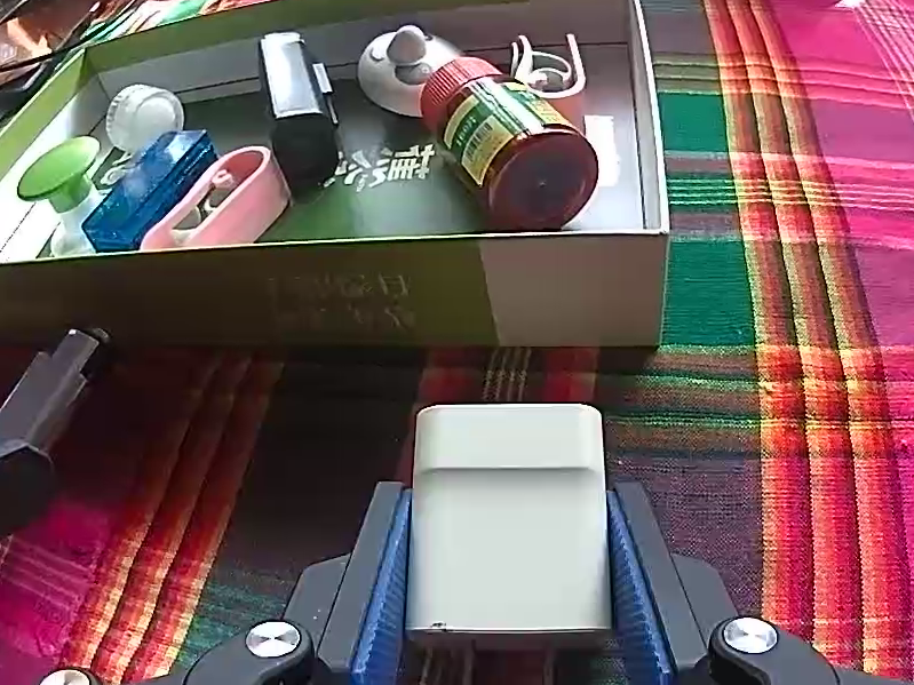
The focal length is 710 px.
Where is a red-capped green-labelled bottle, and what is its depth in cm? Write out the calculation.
Position in the image: (534, 170)
Endpoints: (463, 171), (555, 109)
Size in pixels = √((555 − 463)² + (171 − 109)²) = 111 px
True size ≈ 2.8 cm
Depth = focal length × true size / size in pixels = 710 × 2.8 / 111 = 17.9 cm
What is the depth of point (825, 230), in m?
0.18
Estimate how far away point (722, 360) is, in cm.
15.5
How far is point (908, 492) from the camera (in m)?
0.13
